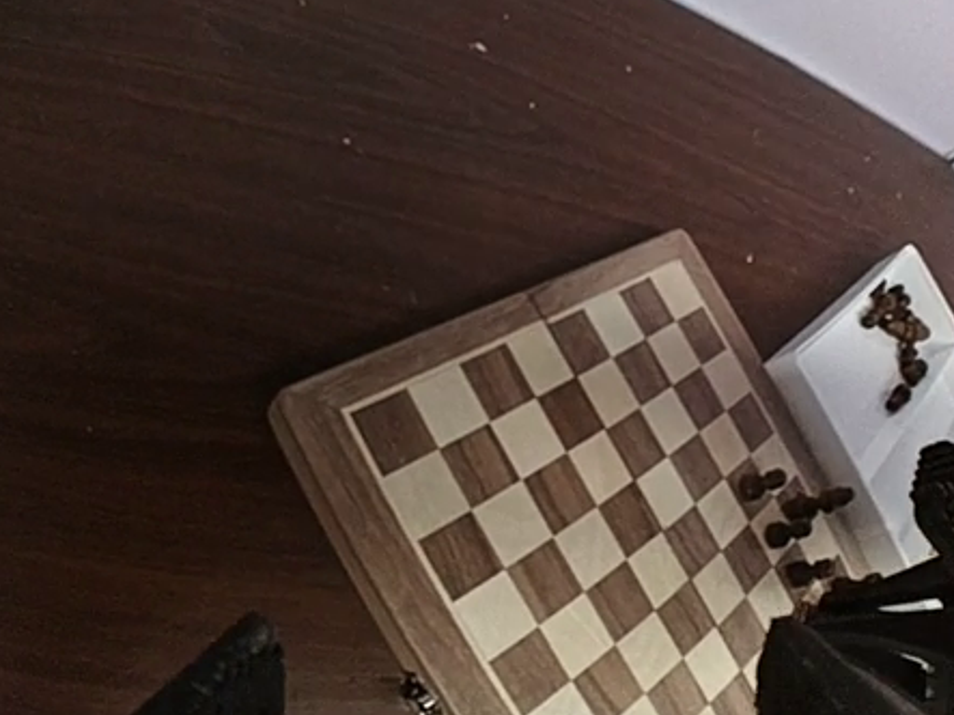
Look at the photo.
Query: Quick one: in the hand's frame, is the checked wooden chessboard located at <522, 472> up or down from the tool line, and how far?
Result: It's 127 millimeters down in the gripper's frame.
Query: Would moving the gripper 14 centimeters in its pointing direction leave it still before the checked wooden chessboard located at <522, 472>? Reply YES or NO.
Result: YES.
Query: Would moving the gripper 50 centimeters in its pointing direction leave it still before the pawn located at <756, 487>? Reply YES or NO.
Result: NO.
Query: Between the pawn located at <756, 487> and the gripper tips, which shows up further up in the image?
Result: The pawn located at <756, 487> is further up in the image.
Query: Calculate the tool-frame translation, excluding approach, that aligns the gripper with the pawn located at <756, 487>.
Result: Move 133 millimeters right and 177 millimeters down.
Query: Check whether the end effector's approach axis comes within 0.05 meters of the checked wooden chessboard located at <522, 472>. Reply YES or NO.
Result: NO.
